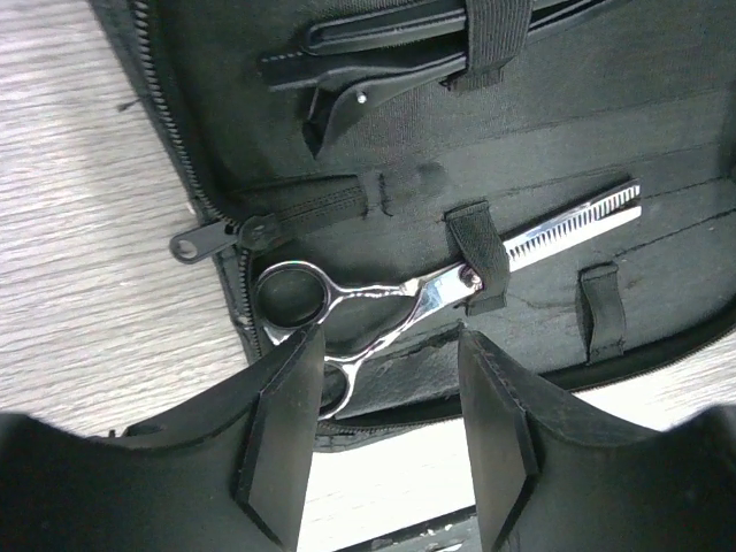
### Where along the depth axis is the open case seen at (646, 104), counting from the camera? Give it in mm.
About 158 mm.

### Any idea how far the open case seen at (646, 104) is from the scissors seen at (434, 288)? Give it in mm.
About 93 mm.

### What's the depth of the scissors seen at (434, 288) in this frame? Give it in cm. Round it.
About 17 cm.

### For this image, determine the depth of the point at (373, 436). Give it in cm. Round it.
About 20 cm.

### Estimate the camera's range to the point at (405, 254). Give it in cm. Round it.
About 16 cm.

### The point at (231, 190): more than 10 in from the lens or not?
No.

